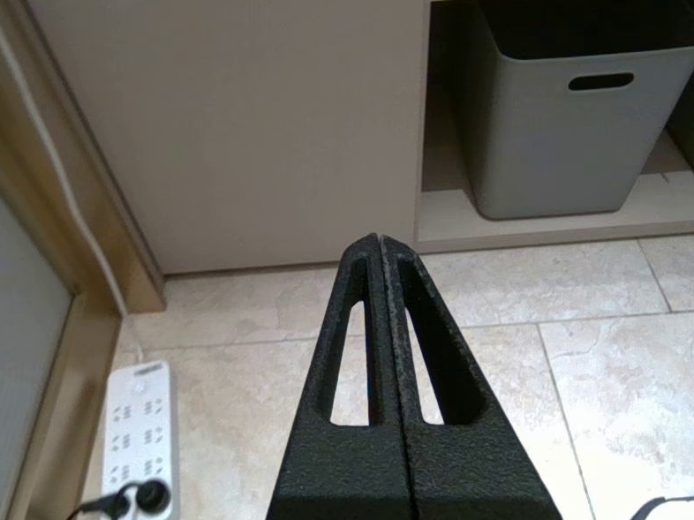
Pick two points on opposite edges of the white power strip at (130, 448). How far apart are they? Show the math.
True size ~ 9.6 cm
Edge pixels: (103, 449), (175, 447)
Size in pixels = sqrt((175 - 103)**2 + (449 - 447)**2) = 72 px
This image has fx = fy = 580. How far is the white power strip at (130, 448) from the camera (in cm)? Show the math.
Distance from the camera = focal length * true size / size in pixels = 580 * 9.6 / 72 = 77.3 cm
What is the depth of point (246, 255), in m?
0.919
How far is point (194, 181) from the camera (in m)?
0.784
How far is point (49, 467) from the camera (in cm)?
69.3
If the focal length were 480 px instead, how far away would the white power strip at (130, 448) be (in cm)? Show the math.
Distance from the camera = focal length * true size / size in pixels = 480 * 9.6 / 72 = 64.0 cm
